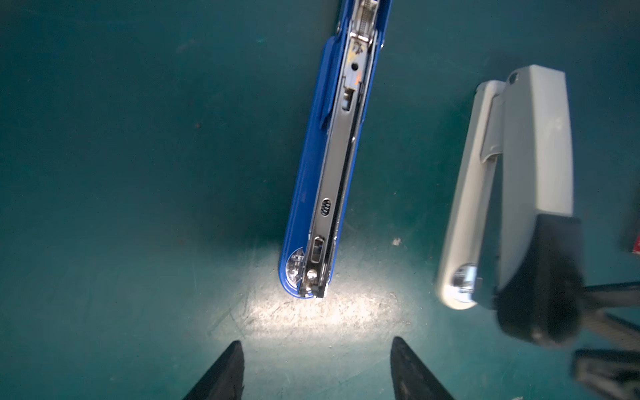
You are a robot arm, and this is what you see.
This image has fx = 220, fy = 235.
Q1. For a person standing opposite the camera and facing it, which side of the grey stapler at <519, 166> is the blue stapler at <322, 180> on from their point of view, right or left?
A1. right

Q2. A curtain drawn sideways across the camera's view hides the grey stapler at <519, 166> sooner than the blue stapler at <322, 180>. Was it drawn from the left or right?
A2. right

